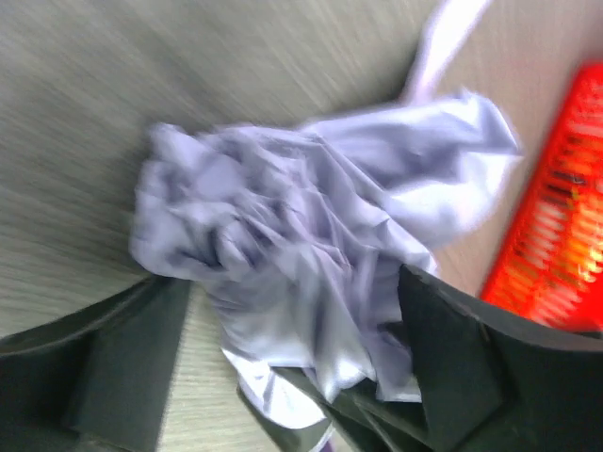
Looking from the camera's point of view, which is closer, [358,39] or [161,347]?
[161,347]

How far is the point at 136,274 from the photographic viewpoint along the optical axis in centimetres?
13.9

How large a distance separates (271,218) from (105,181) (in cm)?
5.5

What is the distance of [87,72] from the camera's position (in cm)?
10.1

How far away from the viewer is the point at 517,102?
1.096 ft

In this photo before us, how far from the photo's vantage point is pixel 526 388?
6.6 cm

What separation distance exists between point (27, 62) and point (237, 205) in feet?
0.22

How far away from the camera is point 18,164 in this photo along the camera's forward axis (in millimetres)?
99

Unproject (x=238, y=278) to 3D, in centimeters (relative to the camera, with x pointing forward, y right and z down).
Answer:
(12.4, -2.1, 1.7)

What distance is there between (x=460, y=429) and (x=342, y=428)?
0.09m

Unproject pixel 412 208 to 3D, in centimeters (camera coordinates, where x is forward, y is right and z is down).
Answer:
(16.2, 4.8, -0.9)

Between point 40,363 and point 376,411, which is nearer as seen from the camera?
point 40,363

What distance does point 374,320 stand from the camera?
0.15 metres

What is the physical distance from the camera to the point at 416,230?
0.17m

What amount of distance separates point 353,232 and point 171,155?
0.233 feet

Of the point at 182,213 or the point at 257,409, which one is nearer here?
the point at 182,213

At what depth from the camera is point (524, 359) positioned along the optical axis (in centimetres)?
6.6

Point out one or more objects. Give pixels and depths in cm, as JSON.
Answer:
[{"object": "bunched canopy", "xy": [301, 236], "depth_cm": 12.6}]
